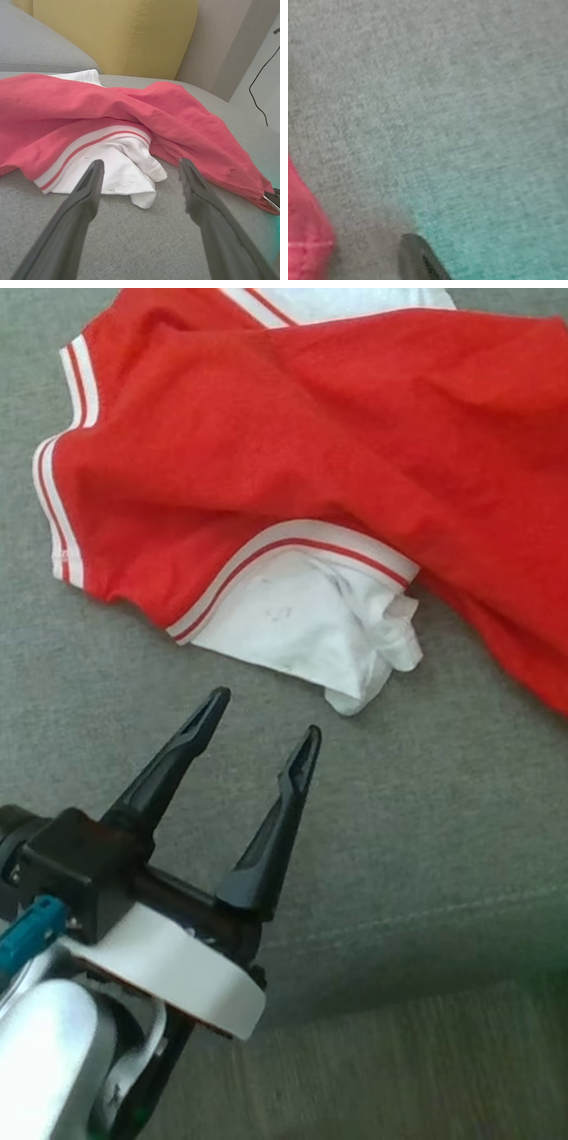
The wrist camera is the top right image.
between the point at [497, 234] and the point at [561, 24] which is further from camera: the point at [561, 24]
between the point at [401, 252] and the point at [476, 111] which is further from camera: the point at [476, 111]
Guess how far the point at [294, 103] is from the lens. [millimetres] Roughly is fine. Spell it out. one hundred eight millimetres
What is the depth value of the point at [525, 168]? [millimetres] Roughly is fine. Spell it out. one hundred eleven millimetres
